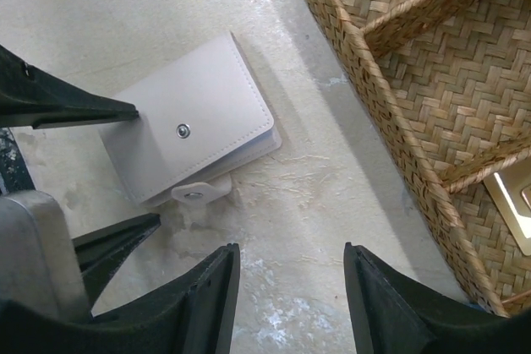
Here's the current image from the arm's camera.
measured fingertip distance to the holder near (189, 131) ... 0.116 meters
